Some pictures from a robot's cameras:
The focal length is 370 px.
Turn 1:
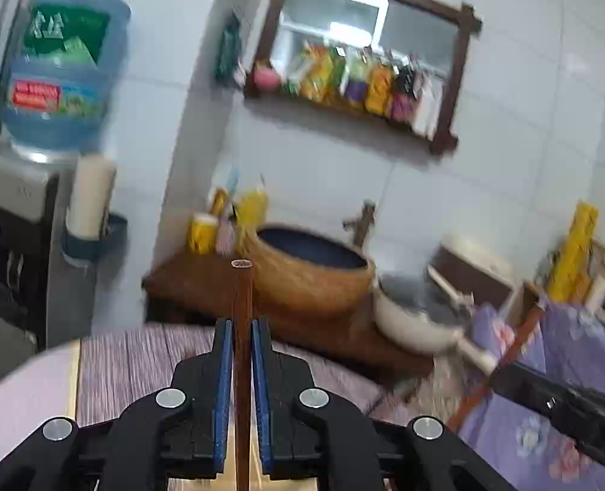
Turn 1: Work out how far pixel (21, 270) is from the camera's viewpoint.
65.4 cm
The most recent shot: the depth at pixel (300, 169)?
123.2 cm
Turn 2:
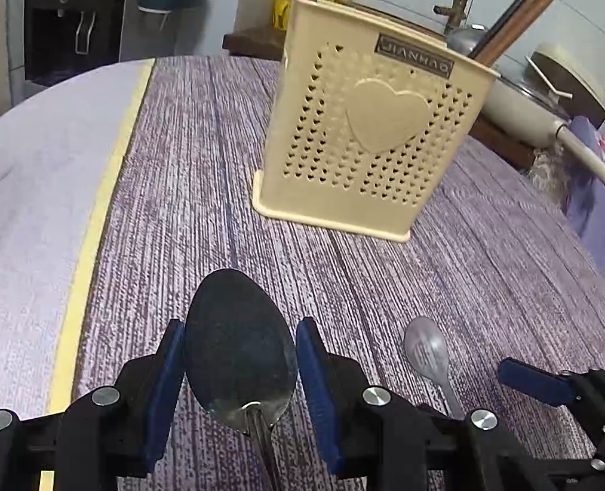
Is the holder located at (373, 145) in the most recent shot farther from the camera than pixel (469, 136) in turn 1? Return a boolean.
False
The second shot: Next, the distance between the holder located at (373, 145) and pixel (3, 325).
24.7 cm
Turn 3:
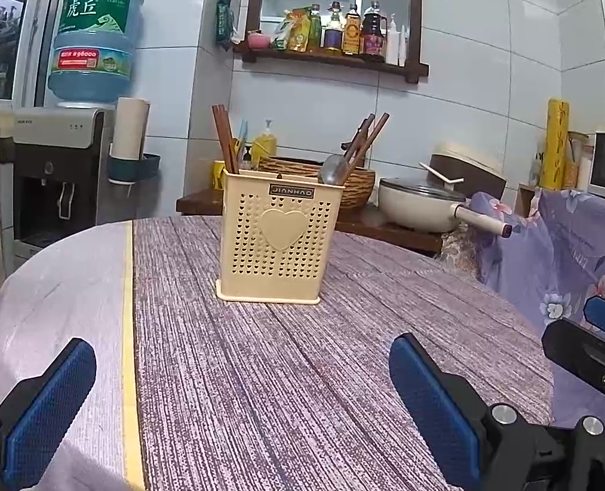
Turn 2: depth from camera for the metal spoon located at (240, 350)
10.5 cm
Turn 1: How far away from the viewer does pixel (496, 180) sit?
121.2 cm
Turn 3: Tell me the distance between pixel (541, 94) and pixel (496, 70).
25.5 cm
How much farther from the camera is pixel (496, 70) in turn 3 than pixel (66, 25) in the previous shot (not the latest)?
69.0 cm
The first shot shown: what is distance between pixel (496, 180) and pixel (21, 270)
150.0 cm
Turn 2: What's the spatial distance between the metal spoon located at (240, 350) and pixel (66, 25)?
88.0 cm
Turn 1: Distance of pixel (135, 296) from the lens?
94.7 cm
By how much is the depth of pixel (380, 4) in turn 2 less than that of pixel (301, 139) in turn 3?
42.7 cm
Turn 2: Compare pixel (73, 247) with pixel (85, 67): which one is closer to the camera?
Pixel (73, 247)
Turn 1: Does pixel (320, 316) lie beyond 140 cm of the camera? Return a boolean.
False
